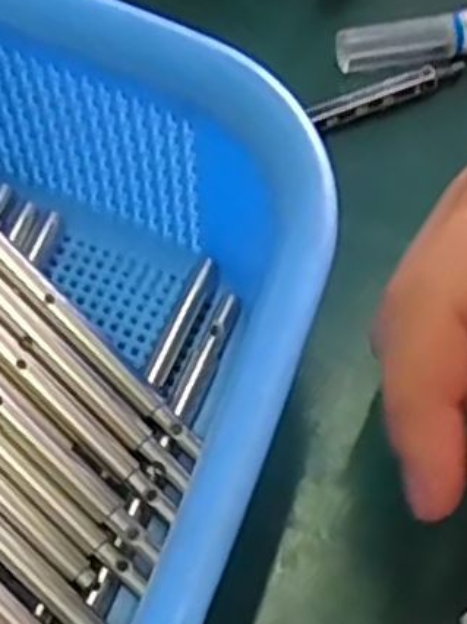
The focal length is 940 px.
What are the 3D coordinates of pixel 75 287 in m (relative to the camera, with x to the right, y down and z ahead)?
(-0.046, -0.006, 0.281)

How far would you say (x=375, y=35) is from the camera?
0.305 m

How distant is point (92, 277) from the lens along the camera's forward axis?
11.11 inches

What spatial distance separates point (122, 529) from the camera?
233mm

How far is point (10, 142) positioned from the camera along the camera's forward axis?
11.38 inches

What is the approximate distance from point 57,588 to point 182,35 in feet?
0.441

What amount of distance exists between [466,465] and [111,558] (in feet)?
0.326

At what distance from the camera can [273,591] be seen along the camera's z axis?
0.246m

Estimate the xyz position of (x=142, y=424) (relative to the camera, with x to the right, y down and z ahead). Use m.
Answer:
(-0.024, 0.029, 0.245)

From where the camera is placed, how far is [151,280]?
28.0 cm

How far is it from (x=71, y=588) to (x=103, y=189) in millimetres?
119

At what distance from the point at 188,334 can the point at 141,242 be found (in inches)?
1.28

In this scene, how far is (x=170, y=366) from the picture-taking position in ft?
0.875

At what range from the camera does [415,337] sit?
173 millimetres

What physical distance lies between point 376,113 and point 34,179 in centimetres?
10.8

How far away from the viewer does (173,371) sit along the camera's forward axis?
0.267 meters

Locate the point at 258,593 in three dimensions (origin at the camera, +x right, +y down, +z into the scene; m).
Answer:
(0.007, 0.076, 0.247)
